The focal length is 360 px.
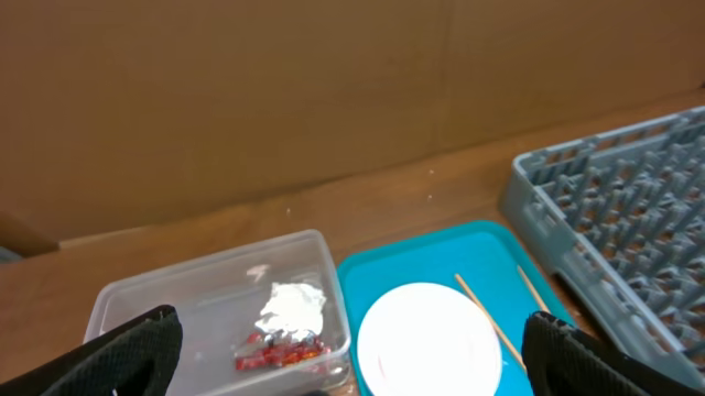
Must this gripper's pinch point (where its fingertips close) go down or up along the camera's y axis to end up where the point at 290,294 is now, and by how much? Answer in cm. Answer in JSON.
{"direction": "down", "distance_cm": 10.4}

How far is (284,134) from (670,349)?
0.590 m

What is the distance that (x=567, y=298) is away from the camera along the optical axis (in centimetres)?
52.6

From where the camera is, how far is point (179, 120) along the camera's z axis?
1.841 feet

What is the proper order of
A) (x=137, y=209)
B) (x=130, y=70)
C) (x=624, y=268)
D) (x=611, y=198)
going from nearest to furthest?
(x=130, y=70) < (x=624, y=268) < (x=611, y=198) < (x=137, y=209)

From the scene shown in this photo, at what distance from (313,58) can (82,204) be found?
1.617ft

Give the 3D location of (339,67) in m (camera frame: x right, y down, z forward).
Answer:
(-0.022, -0.206, 0.559)

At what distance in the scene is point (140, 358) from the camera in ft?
0.255

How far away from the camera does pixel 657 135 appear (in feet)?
2.084

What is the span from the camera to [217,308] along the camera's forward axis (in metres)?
0.558

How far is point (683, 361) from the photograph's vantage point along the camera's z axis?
1.222 ft

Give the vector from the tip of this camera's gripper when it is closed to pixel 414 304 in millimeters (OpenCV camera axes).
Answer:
(90, 120, 428)

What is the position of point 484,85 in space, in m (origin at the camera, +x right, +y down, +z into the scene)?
(0.239, -0.209, 0.653)

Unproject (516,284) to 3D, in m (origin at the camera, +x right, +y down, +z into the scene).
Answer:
(0.249, 0.131, 0.546)

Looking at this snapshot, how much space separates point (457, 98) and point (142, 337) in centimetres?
66.6

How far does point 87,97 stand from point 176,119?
11.7 cm

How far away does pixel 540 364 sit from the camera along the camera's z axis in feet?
0.287

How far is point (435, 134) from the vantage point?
0.710 m

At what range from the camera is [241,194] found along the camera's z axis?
70.4 cm

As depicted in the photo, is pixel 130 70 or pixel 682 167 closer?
pixel 130 70

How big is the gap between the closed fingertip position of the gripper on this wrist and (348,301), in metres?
0.473

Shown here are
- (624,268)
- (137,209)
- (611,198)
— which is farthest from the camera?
(137,209)

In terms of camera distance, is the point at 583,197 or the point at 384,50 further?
the point at 583,197

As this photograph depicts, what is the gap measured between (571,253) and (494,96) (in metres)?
0.328

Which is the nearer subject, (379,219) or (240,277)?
(240,277)

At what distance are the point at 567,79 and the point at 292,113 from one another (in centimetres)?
53.8

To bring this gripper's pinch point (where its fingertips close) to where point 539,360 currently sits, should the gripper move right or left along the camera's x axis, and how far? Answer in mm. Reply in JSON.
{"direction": "right", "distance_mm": 47}
